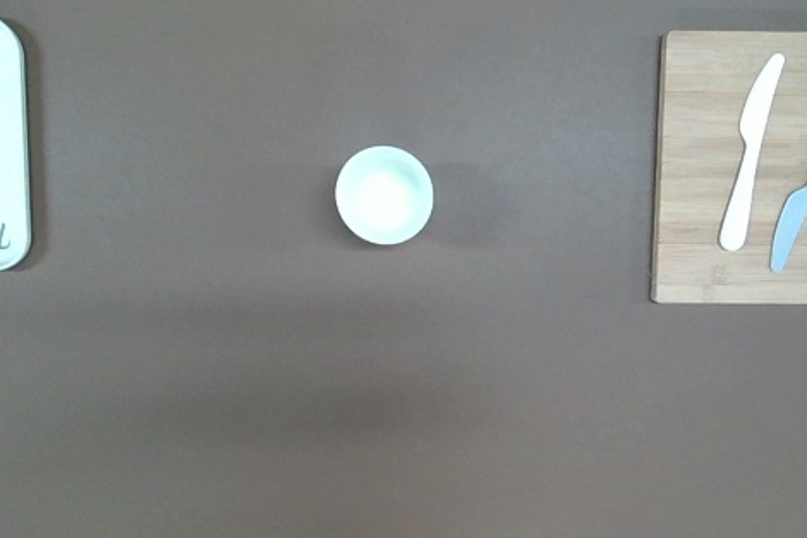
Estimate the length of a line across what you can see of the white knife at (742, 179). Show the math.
True size ~ 16.9 cm
Edges: (727, 250), (769, 58)
Apparent size = sqrt((769 - 727)**2 + (250 - 58)**2) = 197 px
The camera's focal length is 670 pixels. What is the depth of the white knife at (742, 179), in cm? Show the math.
Distance from the camera = focal length * true size / apparent size = 670 * 16.9 / 197 = 57.5 cm
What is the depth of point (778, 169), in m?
0.589
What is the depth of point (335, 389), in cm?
62.3
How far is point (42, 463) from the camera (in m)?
0.629
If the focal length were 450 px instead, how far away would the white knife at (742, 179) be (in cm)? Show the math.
Distance from the camera = focal length * true size / apparent size = 450 * 16.9 / 197 = 38.6 cm
